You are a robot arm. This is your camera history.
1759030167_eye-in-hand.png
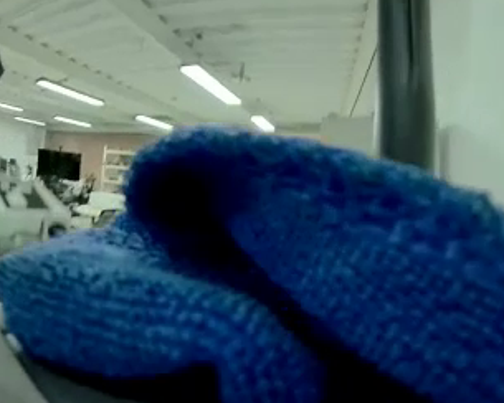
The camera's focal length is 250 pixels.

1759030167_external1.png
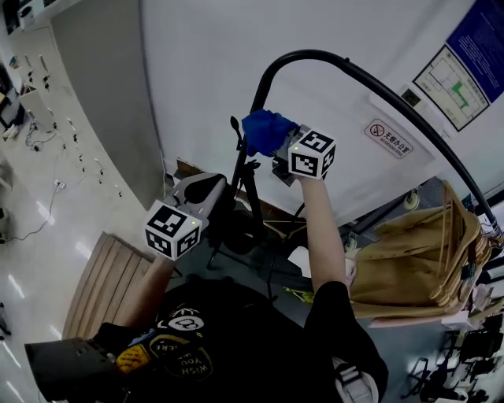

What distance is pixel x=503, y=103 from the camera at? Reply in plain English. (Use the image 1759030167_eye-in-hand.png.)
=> The distance from the camera to pixel x=503, y=103 is 0.37 metres.
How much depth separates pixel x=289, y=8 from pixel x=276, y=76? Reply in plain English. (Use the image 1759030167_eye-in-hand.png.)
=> The depth gap between pixel x=289, y=8 and the farther pixel x=276, y=76 is 1.39 metres.
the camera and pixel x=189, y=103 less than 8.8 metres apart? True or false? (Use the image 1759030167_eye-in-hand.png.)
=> true
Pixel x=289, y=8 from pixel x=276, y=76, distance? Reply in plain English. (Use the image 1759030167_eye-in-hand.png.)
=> Taking depth into account, pixel x=289, y=8 and pixel x=276, y=76 are 1.39 metres apart.
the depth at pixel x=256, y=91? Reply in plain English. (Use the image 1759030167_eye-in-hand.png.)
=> Seen from the camera, pixel x=256, y=91 lies at a depth of 3.51 metres.
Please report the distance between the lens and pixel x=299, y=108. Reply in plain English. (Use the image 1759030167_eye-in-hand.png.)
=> From the lens, pixel x=299, y=108 is about 4.17 metres away.
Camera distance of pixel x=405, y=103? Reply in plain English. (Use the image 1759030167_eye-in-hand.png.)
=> In camera coordinates, pixel x=405, y=103 has a depth of 0.09 metres.
